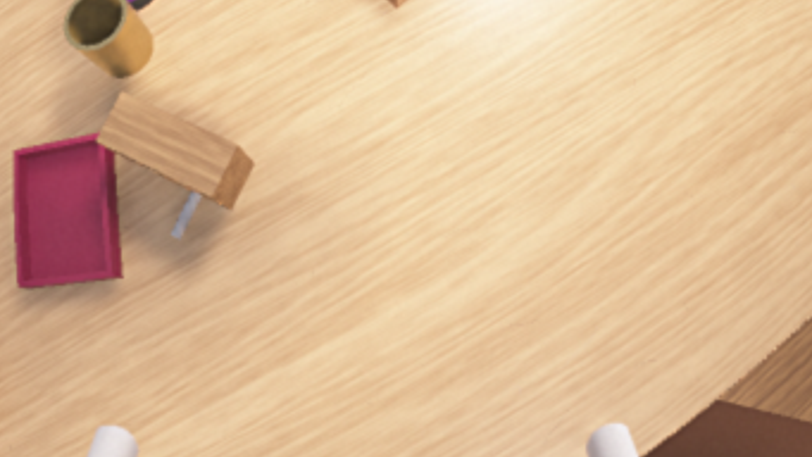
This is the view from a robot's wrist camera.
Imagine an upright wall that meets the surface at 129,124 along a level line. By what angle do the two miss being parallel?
90 deg
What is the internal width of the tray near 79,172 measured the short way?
4.9 centimetres
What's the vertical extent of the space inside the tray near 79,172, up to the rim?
1.0 centimetres
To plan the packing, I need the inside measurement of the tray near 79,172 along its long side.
6.6 centimetres
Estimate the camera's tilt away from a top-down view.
7 deg
